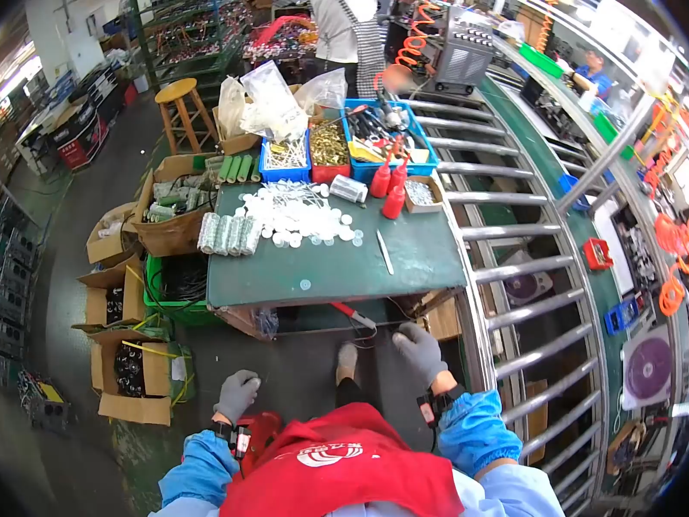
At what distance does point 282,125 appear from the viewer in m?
0.740

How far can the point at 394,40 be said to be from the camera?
1347 mm

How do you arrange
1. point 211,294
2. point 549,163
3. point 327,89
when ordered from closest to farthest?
point 211,294
point 327,89
point 549,163

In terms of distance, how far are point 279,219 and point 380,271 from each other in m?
0.300

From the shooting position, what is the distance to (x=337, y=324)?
3.442ft

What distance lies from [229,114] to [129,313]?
39.39 inches

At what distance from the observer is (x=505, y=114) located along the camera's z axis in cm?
132.0

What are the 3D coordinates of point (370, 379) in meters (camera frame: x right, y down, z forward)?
(0.147, 0.665, 1.344)

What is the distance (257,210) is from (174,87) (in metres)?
1.378

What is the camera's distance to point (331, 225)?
2.326 ft

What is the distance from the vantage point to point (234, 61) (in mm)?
1566

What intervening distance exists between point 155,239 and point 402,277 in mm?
962

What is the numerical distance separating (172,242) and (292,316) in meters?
0.596

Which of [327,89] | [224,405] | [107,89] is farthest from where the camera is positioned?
[107,89]

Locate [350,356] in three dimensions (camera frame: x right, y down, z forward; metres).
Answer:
(0.028, 0.473, 1.220)

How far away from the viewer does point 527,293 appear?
4.913 ft

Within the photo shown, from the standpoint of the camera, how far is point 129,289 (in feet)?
3.186

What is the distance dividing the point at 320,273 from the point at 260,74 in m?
0.619

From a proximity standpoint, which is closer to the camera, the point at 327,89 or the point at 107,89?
the point at 327,89

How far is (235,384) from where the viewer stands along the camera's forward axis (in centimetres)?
46.9

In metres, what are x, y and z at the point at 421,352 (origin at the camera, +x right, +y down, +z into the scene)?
(0.141, 0.172, 0.448)

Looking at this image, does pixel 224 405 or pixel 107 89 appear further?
pixel 107 89
